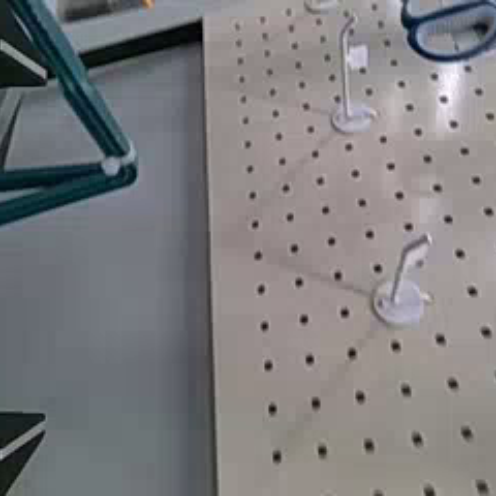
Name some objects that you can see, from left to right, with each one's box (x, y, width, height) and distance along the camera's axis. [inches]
- white hook: [331, 12, 47, 122]; 15.4 in
- white hook: [372, 234, 60, 93]; 12.0 in

